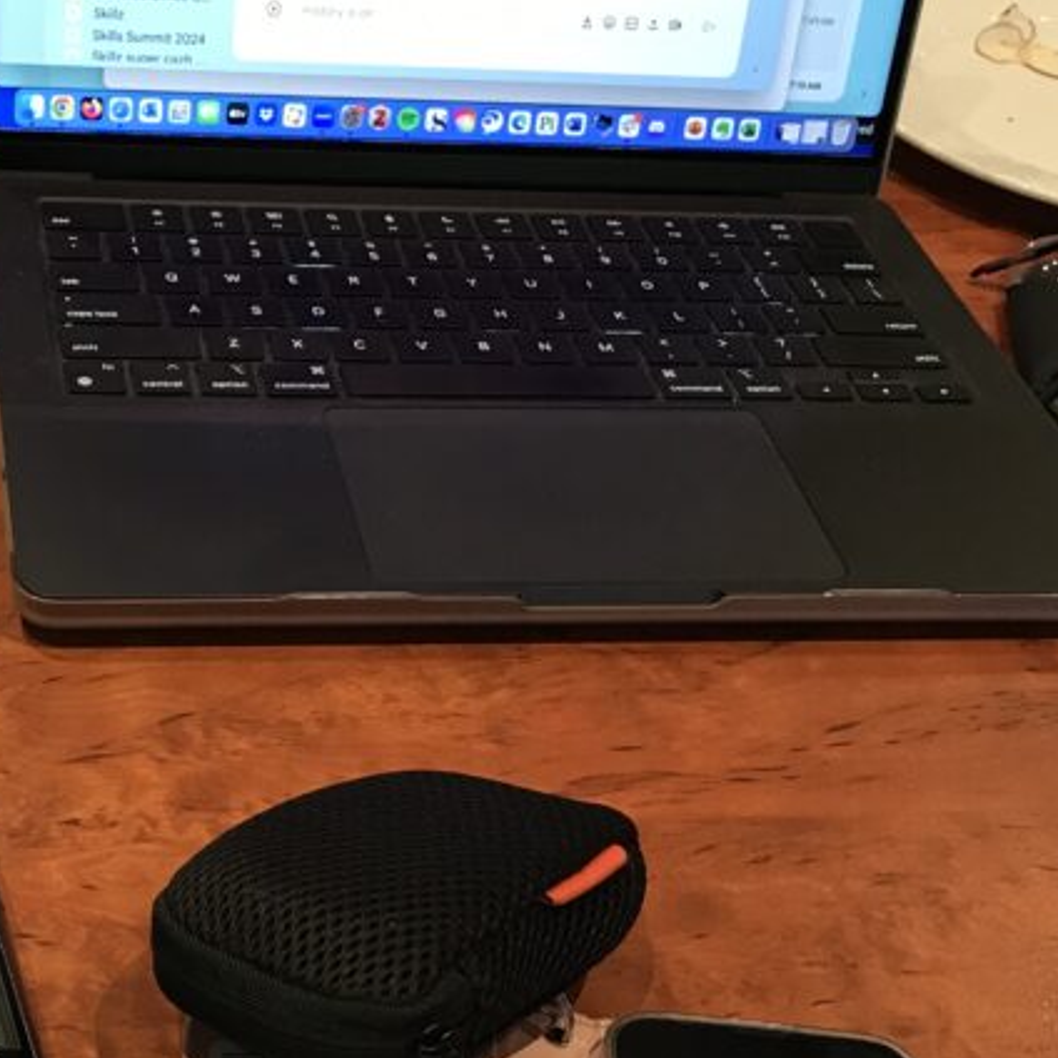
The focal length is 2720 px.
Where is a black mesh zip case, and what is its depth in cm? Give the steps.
Position in the image: (395, 922)
Endpoints: (155, 966), (645, 869)
Size in the image = √((645 - 155)² + (966 - 869)²) = 500 px
True size ≈ 11.1 cm
Distance from the camera = focal length · true size / size in the image = 2720 · 11.1 / 500 = 60.4 cm
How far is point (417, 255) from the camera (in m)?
0.845
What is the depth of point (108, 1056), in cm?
63.6
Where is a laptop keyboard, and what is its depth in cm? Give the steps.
Position in the image: (480, 308)
Endpoints: (51, 285), (924, 330)
Size in the image = √((924 - 51)² + (330 - 285)²) = 874 px
True size ≈ 26.7 cm
Distance from the camera = focal length · true size / size in the image = 2720 · 26.7 / 874 = 83.1 cm
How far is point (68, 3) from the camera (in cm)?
82.3
